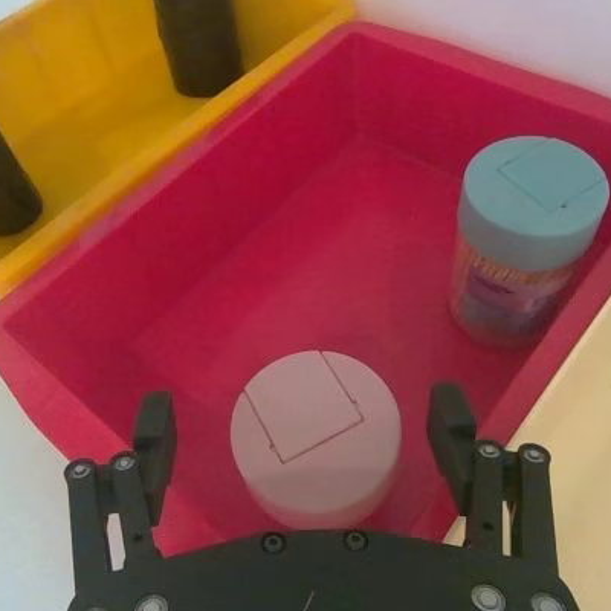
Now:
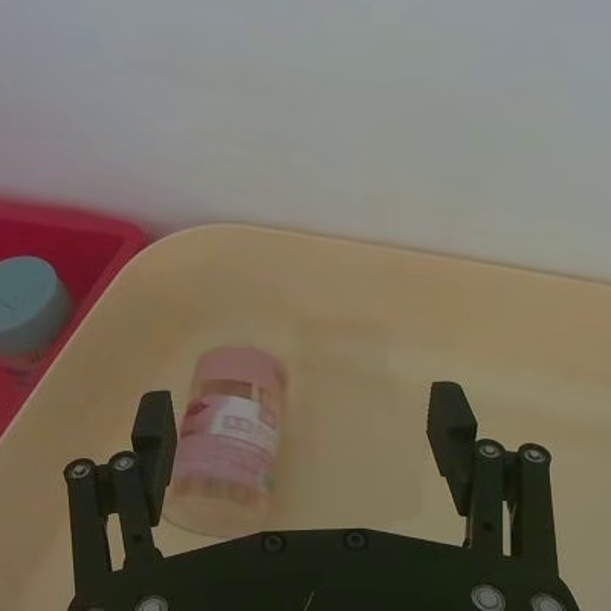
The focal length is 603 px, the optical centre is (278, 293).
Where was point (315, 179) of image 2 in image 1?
out of view
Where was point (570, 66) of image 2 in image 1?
out of view
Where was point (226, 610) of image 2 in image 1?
on the gripper
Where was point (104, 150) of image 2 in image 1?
out of view
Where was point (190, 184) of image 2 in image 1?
out of view
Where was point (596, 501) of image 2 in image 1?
out of view
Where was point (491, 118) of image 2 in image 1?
out of view
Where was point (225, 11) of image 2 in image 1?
out of view
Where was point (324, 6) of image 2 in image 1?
out of view
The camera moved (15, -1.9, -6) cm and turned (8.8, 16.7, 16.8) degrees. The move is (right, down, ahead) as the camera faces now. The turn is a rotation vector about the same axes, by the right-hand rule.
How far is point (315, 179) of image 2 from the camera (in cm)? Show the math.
In image 1: out of view, so can't triangulate
Estimated depth ≈ 29.4 cm
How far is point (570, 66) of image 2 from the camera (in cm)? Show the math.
In image 1: out of view, so can't triangulate
Estimated depth ≈ 20.7 cm
